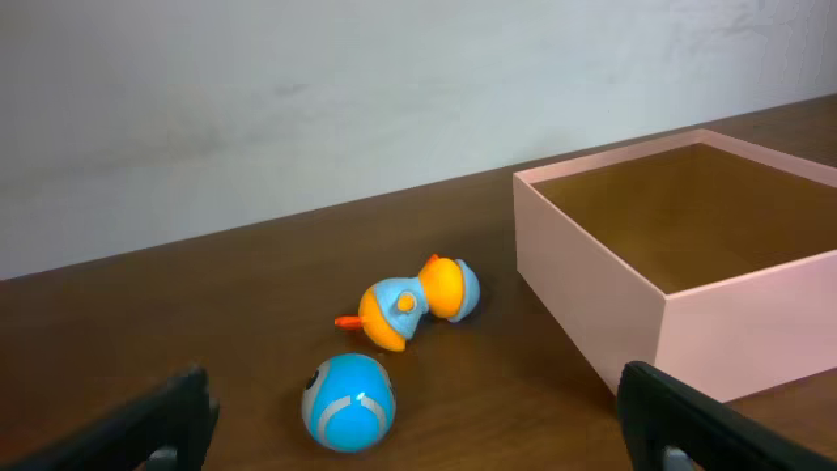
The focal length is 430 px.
Down or up in the image: which way moves the gripper away from the blue ball toy at (347, 397)?
[A] down
[B] up
Answer:
B
Quick check: does the orange-and-blue duck toy at (440, 293) need to move right to match the stationary gripper's horizontal position?
[A] No
[B] Yes
Answer:
A
Tell me if the gripper is on the right or left side of the blue ball toy at (347, 397) as shown in the photo.
[A] right
[B] left
Answer:
A
Image-space vertical direction of the orange-and-blue duck toy at (440, 293) relative to the blue ball toy at (347, 397): up or down?
[A] up
[B] down
Answer:
A
